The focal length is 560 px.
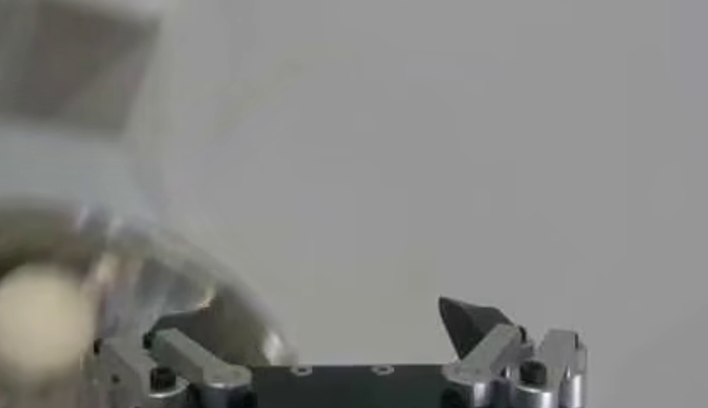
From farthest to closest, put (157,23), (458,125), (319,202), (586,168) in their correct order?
1. (157,23)
2. (319,202)
3. (458,125)
4. (586,168)

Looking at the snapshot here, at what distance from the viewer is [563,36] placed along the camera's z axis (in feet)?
1.625

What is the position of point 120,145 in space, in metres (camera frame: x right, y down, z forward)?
(-0.380, -0.094, 0.878)

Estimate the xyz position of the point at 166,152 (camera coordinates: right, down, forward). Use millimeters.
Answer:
(-288, -78, 835)

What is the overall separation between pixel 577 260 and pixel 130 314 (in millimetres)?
363

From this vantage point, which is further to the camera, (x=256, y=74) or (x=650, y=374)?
(x=256, y=74)

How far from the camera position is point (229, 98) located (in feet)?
2.484

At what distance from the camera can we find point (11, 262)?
0.378 m

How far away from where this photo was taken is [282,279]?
683 millimetres

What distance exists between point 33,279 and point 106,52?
27.45 inches

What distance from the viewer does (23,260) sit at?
384 millimetres

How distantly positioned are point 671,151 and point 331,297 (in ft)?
1.174

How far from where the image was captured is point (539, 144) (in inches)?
19.80

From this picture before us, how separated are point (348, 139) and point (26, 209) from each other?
13.96 inches

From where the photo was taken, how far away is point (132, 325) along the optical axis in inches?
16.91

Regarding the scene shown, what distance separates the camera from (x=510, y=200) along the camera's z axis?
516mm

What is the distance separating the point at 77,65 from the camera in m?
1.016

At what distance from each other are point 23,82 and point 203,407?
1.230 meters

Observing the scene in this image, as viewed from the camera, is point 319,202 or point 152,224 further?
point 152,224

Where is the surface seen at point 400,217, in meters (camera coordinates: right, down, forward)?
(0.046, 0.013, 0.586)

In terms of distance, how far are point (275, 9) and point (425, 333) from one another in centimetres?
44.1

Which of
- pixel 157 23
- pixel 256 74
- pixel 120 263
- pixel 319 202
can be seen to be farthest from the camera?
pixel 157 23

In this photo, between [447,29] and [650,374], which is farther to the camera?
[447,29]
